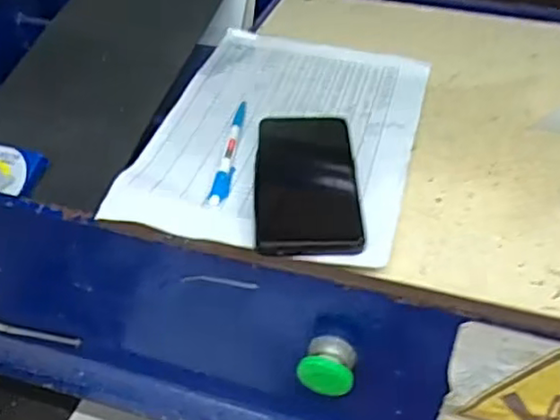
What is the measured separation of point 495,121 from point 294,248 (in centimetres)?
23.6

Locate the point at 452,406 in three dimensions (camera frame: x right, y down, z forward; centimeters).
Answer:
(12.2, 13.9, 46.2)

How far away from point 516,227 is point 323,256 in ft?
0.478

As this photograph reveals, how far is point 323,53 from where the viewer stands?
0.647 metres

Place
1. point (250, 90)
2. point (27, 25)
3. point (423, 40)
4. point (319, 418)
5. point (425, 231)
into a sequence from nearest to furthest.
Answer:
point (425, 231) < point (319, 418) < point (250, 90) < point (423, 40) < point (27, 25)

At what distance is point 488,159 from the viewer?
525mm

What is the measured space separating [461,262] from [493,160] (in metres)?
0.125

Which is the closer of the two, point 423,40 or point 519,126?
point 519,126

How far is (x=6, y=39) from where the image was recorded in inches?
29.98

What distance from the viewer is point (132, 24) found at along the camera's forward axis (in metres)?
0.731

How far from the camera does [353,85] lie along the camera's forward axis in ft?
2.002

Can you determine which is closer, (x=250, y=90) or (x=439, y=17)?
(x=250, y=90)

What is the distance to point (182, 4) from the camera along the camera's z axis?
0.732 metres

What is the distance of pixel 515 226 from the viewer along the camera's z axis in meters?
0.469

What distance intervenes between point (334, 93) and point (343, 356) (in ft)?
0.824

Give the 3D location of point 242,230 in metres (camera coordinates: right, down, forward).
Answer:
(-0.026, 0.014, 0.464)

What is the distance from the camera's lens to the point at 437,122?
1.834 ft

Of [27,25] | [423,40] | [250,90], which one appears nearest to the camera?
[250,90]

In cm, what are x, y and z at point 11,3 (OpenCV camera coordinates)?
(-30.0, -23.1, 74.8)

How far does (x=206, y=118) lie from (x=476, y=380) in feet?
1.005

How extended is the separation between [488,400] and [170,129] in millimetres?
331

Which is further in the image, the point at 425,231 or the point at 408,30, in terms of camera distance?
the point at 408,30

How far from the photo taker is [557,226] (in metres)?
0.468
